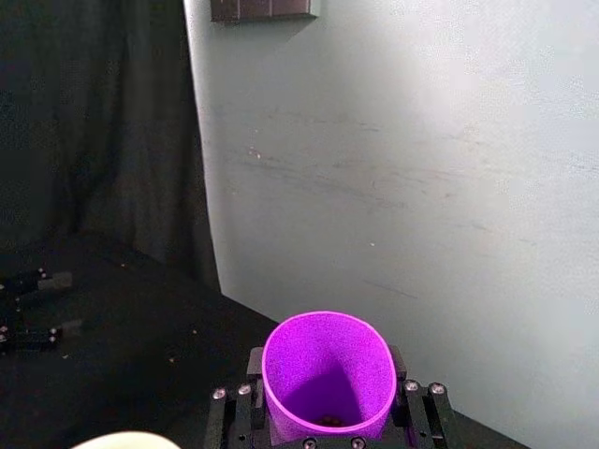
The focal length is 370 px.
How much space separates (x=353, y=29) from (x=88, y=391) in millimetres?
711

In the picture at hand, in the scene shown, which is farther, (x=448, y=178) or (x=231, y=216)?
(x=231, y=216)

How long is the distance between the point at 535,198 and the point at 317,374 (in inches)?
22.34

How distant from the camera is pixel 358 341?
0.517ft

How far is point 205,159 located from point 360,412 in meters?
0.933

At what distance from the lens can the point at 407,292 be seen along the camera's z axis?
76.5 centimetres

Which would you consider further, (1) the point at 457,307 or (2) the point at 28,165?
(2) the point at 28,165

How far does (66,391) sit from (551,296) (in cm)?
72.8

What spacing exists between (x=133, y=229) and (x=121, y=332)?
0.456m

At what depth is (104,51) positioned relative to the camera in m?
0.790

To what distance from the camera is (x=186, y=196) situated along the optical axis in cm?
93.8

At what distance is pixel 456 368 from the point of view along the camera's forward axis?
750 mm

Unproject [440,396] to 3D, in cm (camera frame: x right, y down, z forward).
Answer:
(5.1, 6.2, 13.3)

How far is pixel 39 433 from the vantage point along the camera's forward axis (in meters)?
0.401

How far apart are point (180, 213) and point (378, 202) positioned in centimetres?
51.7

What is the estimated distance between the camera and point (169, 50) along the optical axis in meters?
0.829

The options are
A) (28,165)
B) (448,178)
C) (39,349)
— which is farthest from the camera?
(28,165)

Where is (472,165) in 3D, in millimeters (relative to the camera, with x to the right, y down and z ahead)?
(295, -102, 625)

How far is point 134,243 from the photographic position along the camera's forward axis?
951 millimetres

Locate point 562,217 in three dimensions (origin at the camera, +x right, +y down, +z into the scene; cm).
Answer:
(41.1, -1.2, 57.0)

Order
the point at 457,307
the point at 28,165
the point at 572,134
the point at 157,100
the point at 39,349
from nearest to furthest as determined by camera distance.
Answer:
1. the point at 39,349
2. the point at 572,134
3. the point at 457,307
4. the point at 28,165
5. the point at 157,100

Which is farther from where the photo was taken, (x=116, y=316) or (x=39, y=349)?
(x=116, y=316)

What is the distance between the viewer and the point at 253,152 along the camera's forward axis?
90.7 cm
